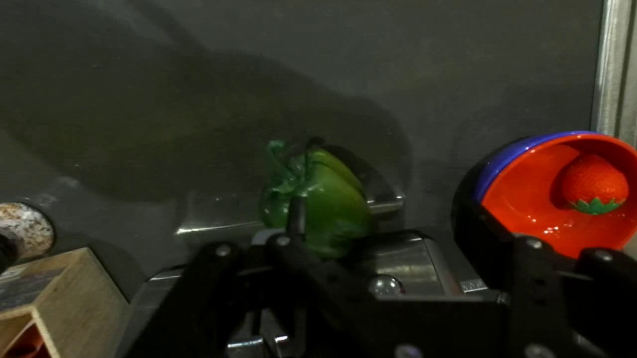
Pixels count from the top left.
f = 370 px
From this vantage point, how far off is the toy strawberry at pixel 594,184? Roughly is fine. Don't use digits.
thirty-one centimetres

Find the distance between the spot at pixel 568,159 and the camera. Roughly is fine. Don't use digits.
thirty-three centimetres

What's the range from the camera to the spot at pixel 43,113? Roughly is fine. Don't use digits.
thirty-two centimetres

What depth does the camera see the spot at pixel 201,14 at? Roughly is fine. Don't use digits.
twenty-nine centimetres

